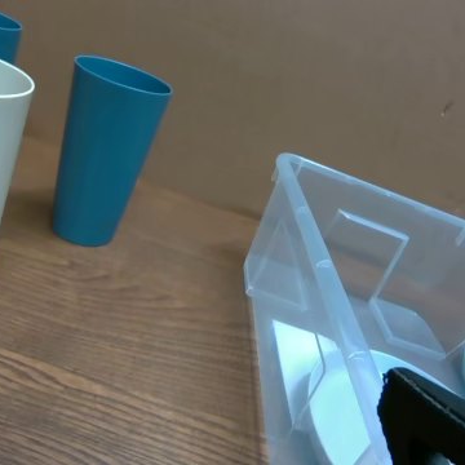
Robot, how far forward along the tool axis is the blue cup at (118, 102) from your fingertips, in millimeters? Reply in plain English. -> The blue cup at (118, 102) is 281 millimetres ahead.
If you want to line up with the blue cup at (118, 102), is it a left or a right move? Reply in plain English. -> The answer is left.
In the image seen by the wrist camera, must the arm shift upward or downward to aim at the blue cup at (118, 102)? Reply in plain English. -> Up, as the camera sees it.
